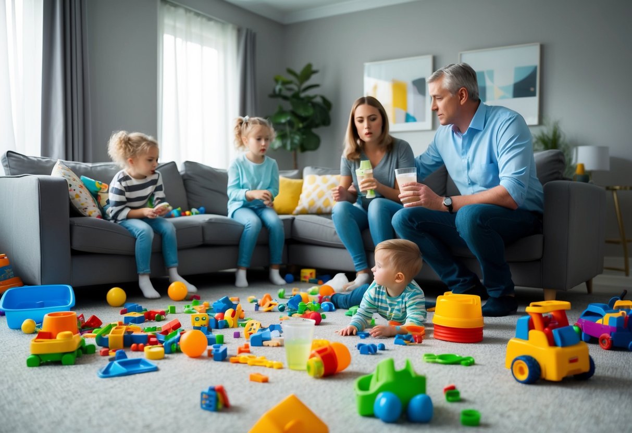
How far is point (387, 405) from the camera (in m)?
1.23
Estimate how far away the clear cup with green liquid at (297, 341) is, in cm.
161.7
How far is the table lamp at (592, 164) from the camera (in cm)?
457.4
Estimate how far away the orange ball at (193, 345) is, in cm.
177.5
